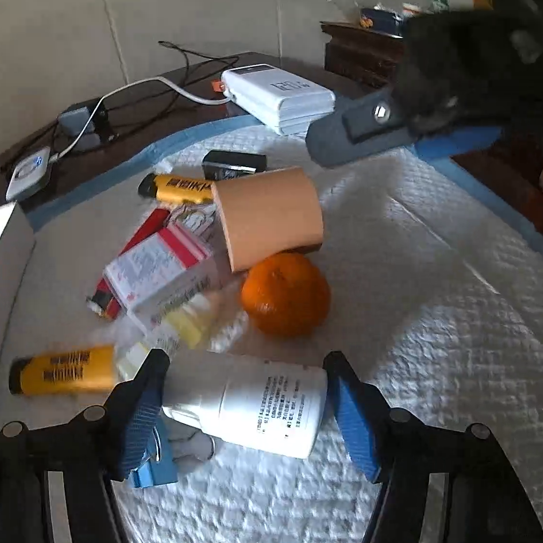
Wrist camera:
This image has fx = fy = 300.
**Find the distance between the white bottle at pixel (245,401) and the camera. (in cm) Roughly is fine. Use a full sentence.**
The camera is separated from the white bottle at pixel (245,401) by 10 cm.

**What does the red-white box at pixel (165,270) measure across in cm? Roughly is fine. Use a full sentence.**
The red-white box at pixel (165,270) has a width of 5 cm.

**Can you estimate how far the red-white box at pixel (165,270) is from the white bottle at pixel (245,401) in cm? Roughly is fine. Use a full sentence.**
Measured point to point, the white bottle at pixel (245,401) and the red-white box at pixel (165,270) are 7 cm apart.

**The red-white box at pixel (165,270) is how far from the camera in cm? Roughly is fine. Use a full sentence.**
The distance between the lens and the red-white box at pixel (165,270) is 13 cm.

